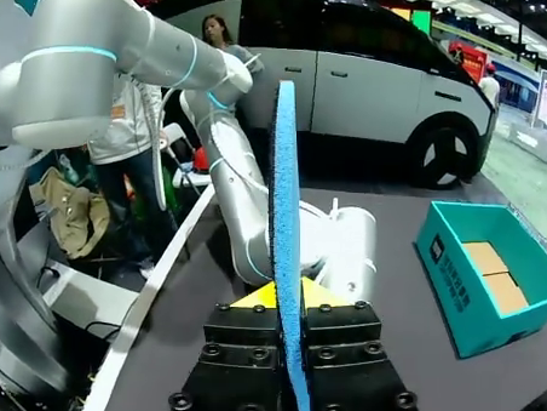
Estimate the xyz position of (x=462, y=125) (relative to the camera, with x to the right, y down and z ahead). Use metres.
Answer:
(2.072, -0.851, 2.158)

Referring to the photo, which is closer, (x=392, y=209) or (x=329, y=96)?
(x=392, y=209)

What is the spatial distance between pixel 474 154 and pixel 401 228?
2.65 m

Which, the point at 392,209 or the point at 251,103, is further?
the point at 251,103

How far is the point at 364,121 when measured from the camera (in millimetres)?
2350

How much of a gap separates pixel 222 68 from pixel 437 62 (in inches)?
98.64

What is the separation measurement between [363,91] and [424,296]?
2.19m

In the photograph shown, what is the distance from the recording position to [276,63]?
7.020ft

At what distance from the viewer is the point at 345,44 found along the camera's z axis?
2.00 m

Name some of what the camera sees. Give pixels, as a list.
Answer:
- insole (284, 223)

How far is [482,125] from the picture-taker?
2.11 m

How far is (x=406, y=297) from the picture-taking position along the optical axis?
0.49 metres

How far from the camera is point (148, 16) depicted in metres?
0.24

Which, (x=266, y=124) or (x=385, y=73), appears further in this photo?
(x=266, y=124)

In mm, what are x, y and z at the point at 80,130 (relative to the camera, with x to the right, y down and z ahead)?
(-199, -71, 199)

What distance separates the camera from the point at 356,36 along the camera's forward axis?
193.8cm

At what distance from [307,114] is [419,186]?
1540mm

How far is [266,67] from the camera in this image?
216.8cm
